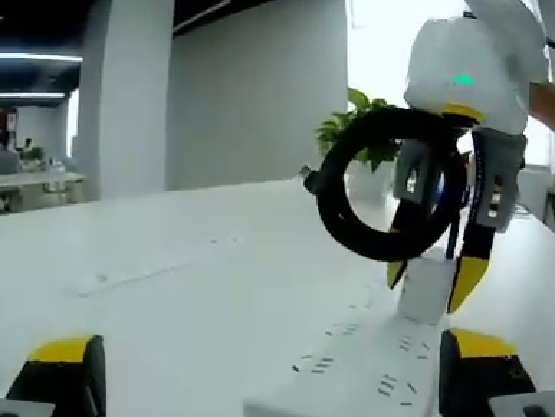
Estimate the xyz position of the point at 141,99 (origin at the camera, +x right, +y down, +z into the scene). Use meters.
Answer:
(-1.215, -0.970, 2.400)

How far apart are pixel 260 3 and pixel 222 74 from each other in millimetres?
870

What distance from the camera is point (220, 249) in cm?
44.1

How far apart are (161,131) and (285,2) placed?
1.732 meters

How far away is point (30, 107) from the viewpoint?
3773 mm

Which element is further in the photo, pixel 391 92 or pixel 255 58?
pixel 255 58

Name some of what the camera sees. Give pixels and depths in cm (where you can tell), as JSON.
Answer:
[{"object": "potted plant", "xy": [355, 115]}, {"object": "white desk", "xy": [179, 309], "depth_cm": 26.2}, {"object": "strip", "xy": [364, 386], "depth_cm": 13.5}, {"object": "charger", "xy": [423, 292], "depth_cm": 19.5}, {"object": "black cable coil", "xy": [380, 184]}]

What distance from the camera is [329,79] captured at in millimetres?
2349

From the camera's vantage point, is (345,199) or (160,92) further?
(160,92)

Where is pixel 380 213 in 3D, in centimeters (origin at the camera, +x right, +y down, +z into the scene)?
(25.9, 1.4, 73.5)

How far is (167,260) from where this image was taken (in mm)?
381

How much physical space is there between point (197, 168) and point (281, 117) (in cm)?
121.8

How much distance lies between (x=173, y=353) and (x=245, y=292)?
118mm

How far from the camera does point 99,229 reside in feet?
1.652

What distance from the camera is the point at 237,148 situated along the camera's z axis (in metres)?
2.975

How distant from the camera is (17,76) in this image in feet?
10.772

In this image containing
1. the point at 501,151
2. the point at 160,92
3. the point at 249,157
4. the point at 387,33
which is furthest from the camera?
the point at 249,157

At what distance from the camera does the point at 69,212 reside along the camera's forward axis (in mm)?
626
